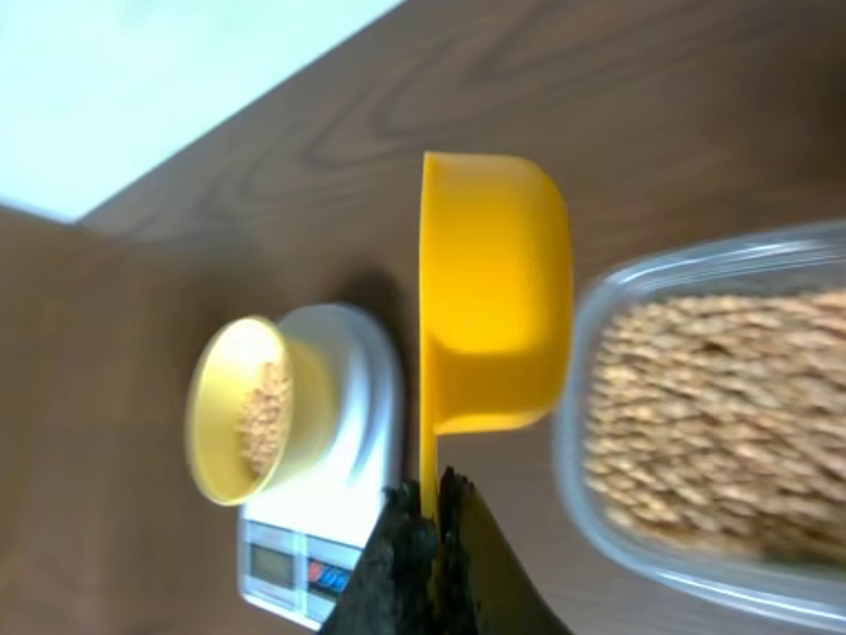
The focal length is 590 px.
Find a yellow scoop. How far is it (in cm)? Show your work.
Pixel: (492, 220)
Opposite edges: (420, 334), (569, 334)
Apparent span = 569 - 420 = 149 px
True span ~ 2.6 cm
Distance from the camera = focal length * true span / apparent span = 590 * 2.6 / 149 = 10.3 cm
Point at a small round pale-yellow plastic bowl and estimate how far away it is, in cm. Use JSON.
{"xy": [247, 345], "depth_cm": 41.1}
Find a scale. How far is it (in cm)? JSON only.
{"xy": [307, 519], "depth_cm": 40.7}
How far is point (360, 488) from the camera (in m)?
0.38
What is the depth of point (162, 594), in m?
0.57
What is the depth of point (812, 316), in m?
0.20
